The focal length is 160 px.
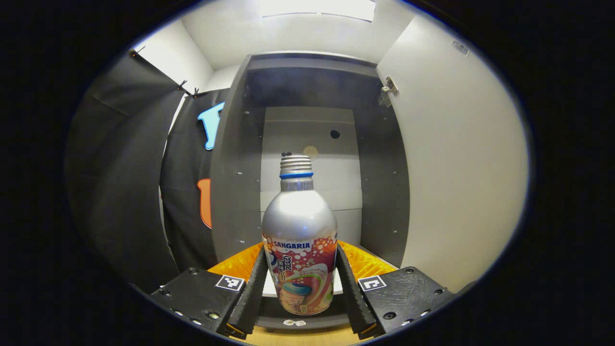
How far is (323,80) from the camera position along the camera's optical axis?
34.2 centimetres

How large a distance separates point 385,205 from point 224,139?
38.1 cm

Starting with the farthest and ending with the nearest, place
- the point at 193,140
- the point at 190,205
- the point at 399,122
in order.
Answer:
1. the point at 193,140
2. the point at 190,205
3. the point at 399,122

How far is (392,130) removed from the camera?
0.303 m

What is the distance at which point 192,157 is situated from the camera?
643mm

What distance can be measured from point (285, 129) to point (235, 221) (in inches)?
15.07

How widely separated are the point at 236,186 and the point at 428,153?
0.356 m

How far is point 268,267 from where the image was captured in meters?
0.110

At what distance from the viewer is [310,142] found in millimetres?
507

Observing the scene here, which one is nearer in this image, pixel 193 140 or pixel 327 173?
pixel 327 173

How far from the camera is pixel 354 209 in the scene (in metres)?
0.468

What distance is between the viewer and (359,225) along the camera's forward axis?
46.0 centimetres

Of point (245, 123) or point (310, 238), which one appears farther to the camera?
point (245, 123)

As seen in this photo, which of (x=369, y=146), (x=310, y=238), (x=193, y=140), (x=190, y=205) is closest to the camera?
(x=310, y=238)

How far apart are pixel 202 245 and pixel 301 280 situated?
0.742m

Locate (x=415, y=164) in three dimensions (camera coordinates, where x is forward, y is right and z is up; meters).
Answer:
(0.233, 0.204, 0.022)

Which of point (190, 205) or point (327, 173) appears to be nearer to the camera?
point (327, 173)

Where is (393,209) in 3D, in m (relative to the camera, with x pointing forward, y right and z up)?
(0.302, 0.199, -0.089)

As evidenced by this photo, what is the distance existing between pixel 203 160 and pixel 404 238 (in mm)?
860

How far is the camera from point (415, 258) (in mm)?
190

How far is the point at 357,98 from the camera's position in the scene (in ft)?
1.456

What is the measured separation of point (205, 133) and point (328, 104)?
660mm

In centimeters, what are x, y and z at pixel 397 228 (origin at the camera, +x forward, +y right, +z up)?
(27.6, 20.0, -13.2)
